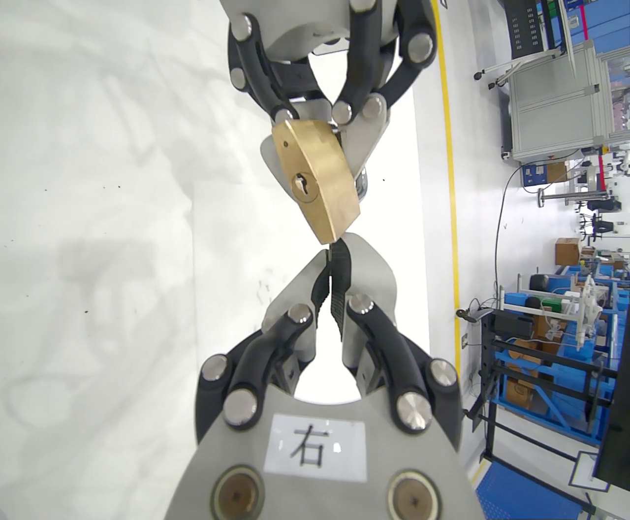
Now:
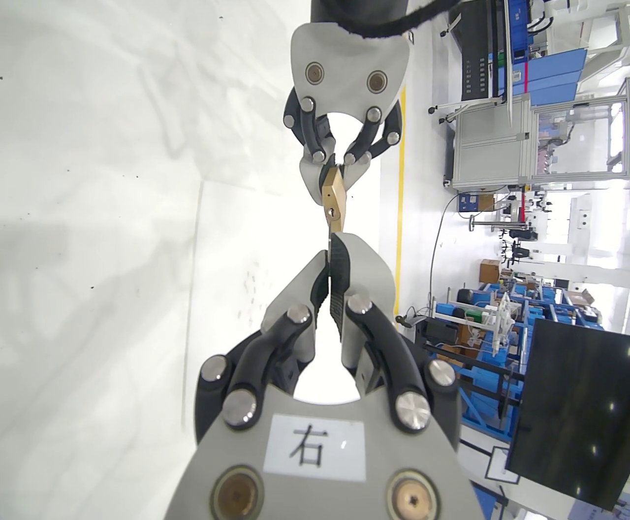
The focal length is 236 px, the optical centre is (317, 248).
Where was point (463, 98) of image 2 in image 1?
[514, 56]
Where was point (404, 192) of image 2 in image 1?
[455, 171]
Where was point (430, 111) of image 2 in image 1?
[476, 77]
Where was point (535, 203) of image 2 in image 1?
[615, 167]
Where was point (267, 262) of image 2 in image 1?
[282, 268]
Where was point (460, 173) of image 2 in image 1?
[521, 141]
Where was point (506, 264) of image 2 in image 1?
[587, 241]
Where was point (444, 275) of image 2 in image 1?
[512, 260]
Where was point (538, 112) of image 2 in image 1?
[606, 59]
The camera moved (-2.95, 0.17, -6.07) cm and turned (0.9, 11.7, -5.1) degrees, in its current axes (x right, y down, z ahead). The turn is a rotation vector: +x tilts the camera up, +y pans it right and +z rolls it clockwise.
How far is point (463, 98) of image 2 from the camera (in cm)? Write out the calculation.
In image 1: (514, 56)
Lens distortion: too large to triangulate
Depth by eye ≈ 243.7 cm
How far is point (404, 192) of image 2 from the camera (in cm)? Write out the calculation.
In image 1: (455, 171)
Lens distortion: small
With the camera's turn undone = (455, 171) rotated by (-0.9, -11.7, 5.1) degrees = (401, 191)
Shift in x = 401 - 404 = -3 px, too small to triangulate
Depth by eye ≈ 221.5 cm
